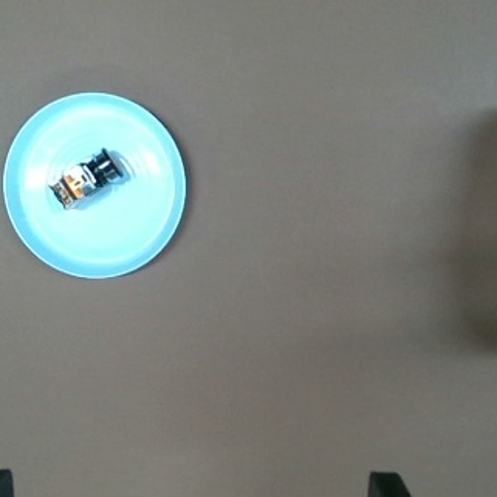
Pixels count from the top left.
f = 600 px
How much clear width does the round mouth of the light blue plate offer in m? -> 0.17
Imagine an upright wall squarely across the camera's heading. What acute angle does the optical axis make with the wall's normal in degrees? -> 85
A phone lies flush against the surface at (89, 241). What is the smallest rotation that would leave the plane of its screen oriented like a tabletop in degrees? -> 2
